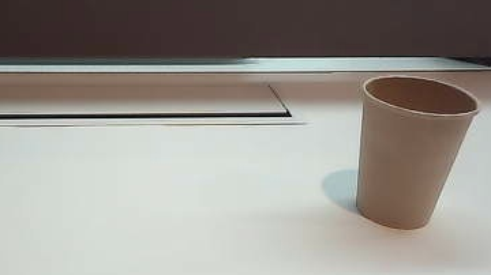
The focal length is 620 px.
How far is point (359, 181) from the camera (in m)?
0.47
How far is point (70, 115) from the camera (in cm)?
61.0
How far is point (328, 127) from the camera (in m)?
0.60
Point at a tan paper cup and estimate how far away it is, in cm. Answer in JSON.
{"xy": [415, 117], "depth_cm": 39.9}
